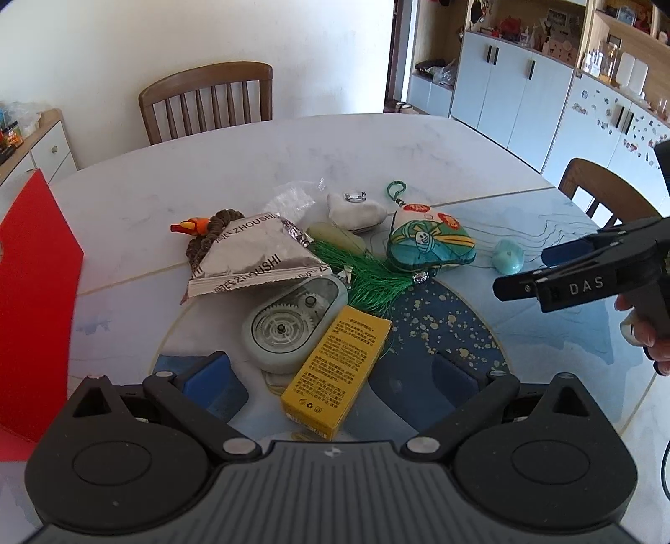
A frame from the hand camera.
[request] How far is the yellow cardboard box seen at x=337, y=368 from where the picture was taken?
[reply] ~15.8 cm
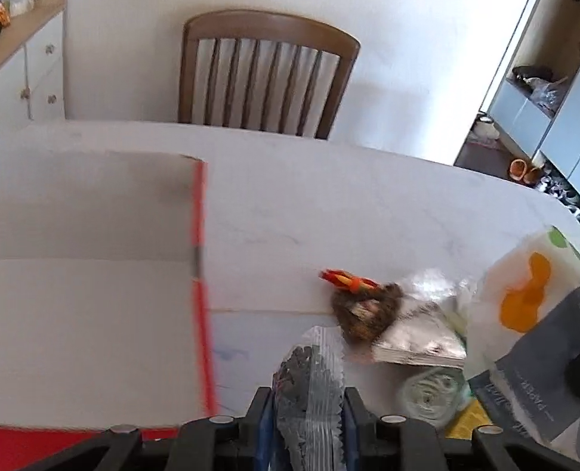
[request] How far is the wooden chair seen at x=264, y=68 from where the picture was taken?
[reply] ~114.1 cm
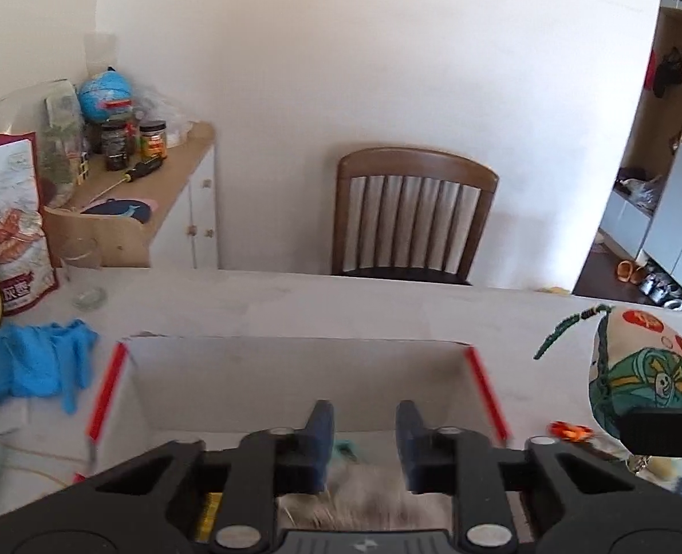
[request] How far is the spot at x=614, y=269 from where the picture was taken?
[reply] ~244.6 cm
